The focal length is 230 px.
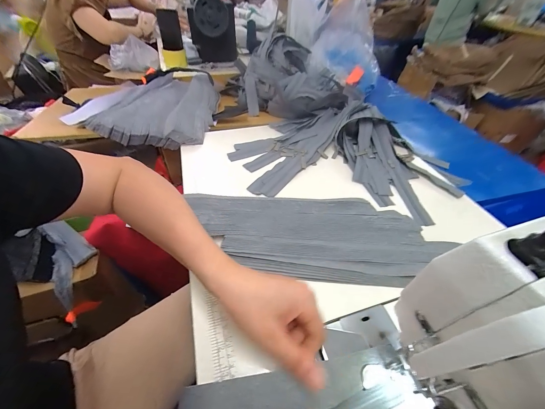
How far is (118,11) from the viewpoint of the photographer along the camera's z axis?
128.4 centimetres

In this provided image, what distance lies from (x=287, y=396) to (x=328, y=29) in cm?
99.7

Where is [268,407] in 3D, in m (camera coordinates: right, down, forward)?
(-0.004, 0.189, 0.216)

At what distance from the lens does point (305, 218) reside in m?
0.374

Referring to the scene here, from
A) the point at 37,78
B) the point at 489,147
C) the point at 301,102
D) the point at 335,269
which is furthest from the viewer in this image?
the point at 37,78

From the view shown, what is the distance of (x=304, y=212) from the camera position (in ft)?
1.252

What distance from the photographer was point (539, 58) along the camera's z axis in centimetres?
162.9

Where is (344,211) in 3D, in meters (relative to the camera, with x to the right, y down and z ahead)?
(0.120, 0.011, 0.385)

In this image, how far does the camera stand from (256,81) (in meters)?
0.658

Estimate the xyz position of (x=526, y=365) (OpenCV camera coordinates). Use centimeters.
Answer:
(11.1, 7.0, 10.1)

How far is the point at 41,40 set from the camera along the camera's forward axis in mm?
1180

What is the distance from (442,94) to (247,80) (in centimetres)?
188.7

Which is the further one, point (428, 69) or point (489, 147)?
point (428, 69)

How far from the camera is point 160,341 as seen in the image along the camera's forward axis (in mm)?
434

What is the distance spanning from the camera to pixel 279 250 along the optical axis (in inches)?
13.22

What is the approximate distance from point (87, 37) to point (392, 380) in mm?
1373

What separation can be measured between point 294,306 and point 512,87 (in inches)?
96.24

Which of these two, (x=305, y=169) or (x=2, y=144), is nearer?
(x=2, y=144)

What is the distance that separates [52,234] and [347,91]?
845mm

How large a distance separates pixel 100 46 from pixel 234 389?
4.004 ft

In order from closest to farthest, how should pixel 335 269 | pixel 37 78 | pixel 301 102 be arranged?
pixel 335 269 < pixel 301 102 < pixel 37 78

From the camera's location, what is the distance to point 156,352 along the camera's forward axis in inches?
16.61

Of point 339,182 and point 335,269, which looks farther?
point 339,182
